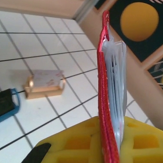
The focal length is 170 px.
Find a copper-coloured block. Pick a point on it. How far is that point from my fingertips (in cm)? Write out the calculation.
Where the fingertips would meet: at (109, 125), depth ≈ 9.4 cm
Copper-coloured block: at (44, 85), depth ≈ 45.3 cm
Ahead = object depth − fingertip depth = 45.3 − 9.4 = 35.9 cm
Right of the fingertips ≈ -16.7 cm
Down from the fingertips ≈ 2.4 cm
Straight-line distance = √(ahead² + right² + down²) = √(35.9² + (-16.7)² + 2.4²) = 39.7 cm
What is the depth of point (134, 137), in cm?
6.9
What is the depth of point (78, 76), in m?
0.608
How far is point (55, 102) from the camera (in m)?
0.472
